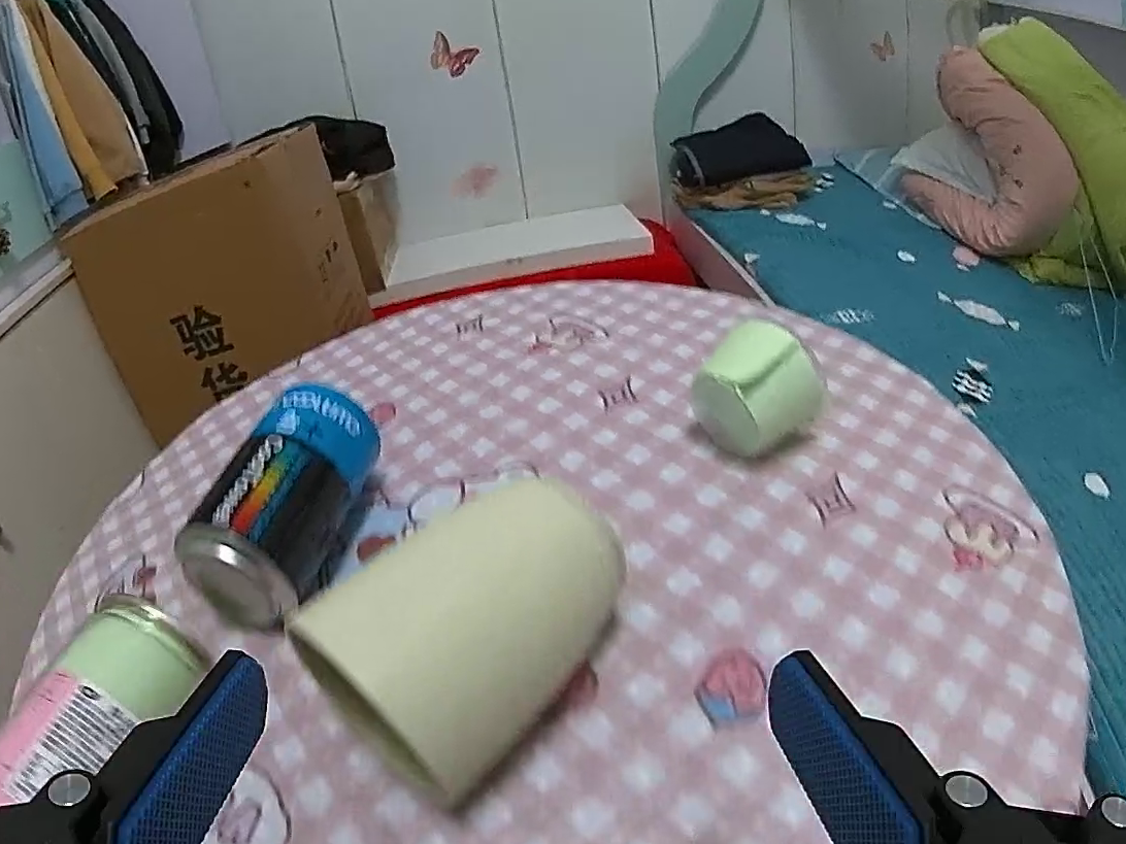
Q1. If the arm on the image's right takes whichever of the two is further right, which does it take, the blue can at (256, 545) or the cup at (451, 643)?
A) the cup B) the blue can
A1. A) the cup

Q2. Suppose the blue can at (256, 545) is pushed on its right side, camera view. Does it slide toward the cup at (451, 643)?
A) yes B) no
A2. B) no

